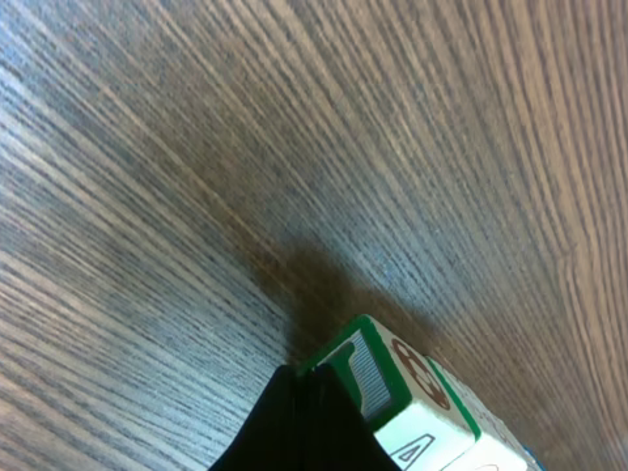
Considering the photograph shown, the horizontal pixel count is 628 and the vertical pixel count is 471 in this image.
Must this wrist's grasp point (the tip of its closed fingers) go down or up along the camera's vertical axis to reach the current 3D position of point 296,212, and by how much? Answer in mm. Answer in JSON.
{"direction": "up", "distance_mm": 39}

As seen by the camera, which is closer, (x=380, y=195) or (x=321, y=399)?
(x=321, y=399)

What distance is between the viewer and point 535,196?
0.366 ft

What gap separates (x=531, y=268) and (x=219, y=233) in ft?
0.301

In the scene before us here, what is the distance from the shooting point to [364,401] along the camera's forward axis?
91 mm

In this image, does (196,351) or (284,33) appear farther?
(196,351)

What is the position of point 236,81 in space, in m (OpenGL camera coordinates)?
(-0.014, 0.028, -0.077)

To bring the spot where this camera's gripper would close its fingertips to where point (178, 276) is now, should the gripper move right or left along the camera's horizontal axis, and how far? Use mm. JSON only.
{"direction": "left", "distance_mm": 28}

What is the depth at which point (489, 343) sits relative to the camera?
0.137 meters

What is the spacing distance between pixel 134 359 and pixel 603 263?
0.140 meters

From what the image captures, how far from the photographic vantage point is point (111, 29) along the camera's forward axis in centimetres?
6.8

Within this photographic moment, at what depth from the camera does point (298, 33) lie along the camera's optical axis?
0.250 feet

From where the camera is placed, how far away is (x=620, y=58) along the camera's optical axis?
97mm

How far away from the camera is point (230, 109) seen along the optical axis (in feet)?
0.260

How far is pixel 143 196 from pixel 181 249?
0.014m

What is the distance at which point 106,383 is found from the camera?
0.335 feet

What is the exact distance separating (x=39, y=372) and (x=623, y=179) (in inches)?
6.18

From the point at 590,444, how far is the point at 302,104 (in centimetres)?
21.3

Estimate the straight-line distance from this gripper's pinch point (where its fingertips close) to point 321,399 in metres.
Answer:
0.021

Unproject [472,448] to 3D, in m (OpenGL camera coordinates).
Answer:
(0.039, -0.052, -0.103)

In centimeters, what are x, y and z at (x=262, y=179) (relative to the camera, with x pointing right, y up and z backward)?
(-1.1, 1.1, -8.8)

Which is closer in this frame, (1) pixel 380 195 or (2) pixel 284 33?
(2) pixel 284 33

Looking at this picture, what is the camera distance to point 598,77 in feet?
0.323

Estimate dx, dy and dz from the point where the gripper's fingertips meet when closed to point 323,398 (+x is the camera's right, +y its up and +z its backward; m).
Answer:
(0.004, 0.005, 0.020)
